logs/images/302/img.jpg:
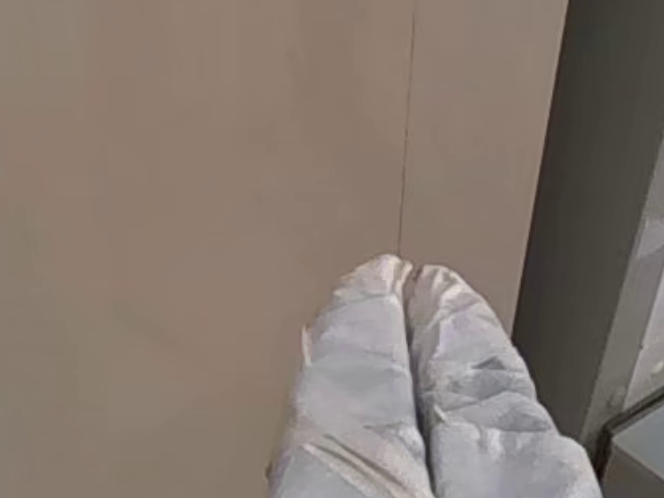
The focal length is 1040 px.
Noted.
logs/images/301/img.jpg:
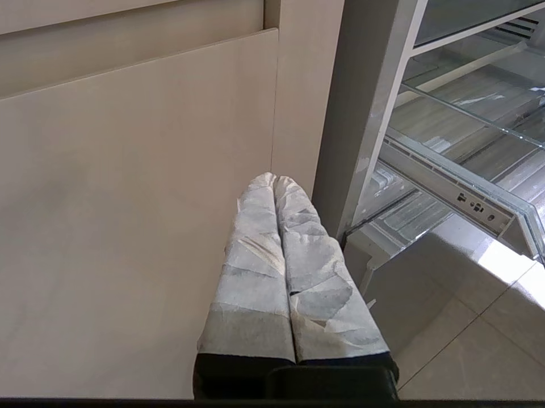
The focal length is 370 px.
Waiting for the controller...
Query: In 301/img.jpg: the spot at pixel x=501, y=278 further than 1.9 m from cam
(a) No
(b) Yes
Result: a
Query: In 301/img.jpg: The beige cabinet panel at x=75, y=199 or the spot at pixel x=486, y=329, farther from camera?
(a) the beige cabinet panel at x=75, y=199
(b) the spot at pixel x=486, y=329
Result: b
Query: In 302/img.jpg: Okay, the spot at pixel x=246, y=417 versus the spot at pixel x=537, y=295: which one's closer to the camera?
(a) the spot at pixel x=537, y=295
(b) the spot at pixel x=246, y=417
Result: b
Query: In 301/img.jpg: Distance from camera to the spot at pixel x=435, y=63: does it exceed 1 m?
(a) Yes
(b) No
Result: b
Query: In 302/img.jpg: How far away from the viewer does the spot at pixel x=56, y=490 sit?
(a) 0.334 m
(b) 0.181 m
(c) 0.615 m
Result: a
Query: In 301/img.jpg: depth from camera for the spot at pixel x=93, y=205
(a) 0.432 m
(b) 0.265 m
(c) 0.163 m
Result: b
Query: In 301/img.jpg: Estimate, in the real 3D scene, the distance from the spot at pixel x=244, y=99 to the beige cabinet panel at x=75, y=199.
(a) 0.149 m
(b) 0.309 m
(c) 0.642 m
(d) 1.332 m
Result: a
